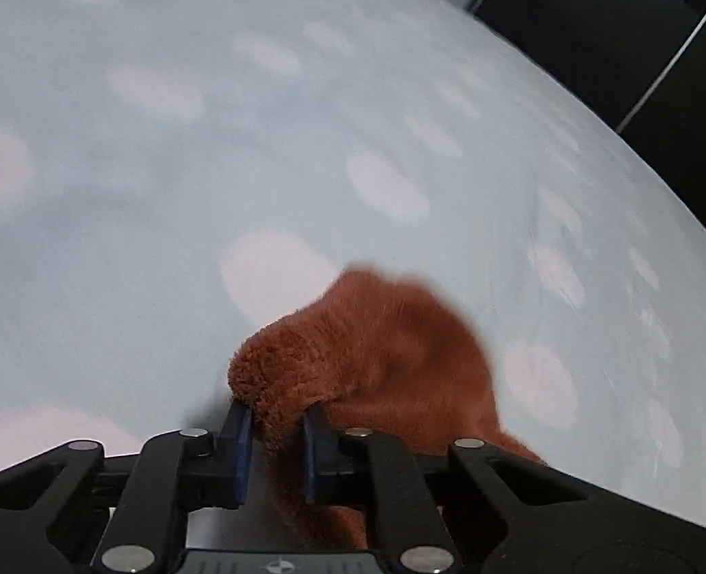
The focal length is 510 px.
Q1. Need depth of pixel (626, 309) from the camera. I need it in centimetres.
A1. 49.1

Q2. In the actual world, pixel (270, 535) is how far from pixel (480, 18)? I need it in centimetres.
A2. 220.8

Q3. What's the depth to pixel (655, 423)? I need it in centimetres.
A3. 39.1

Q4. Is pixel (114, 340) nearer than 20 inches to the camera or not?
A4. Yes.

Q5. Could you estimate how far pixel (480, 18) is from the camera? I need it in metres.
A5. 1.909

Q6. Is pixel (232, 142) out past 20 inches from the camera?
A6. No.

